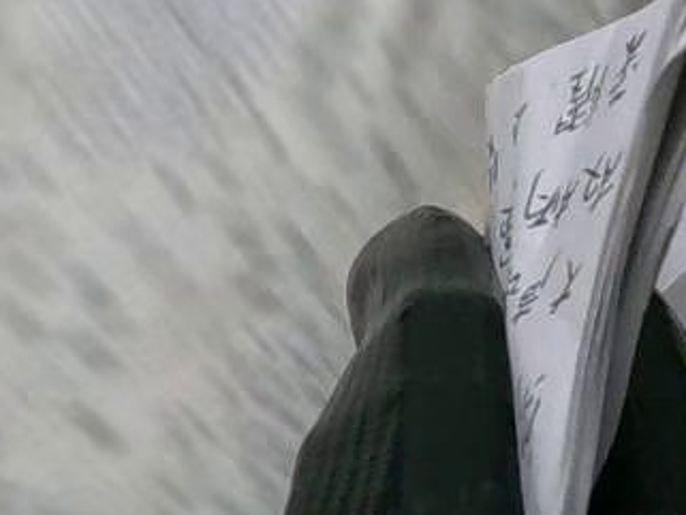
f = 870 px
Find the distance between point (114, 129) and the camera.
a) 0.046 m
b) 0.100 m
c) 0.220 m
c

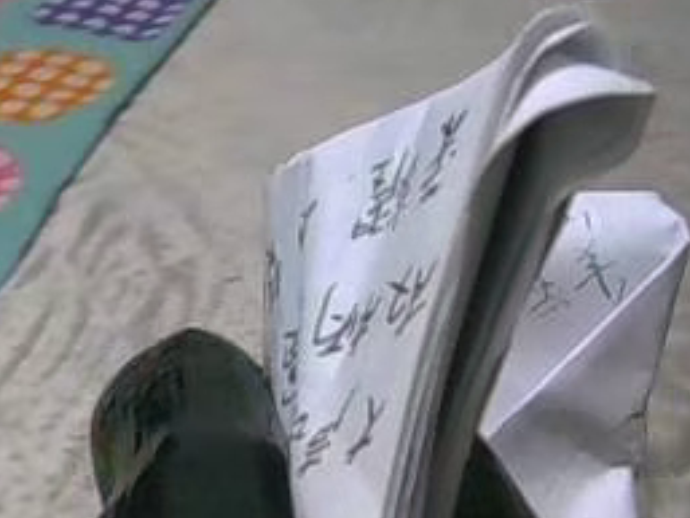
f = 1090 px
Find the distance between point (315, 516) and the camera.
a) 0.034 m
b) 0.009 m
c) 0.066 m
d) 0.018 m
c

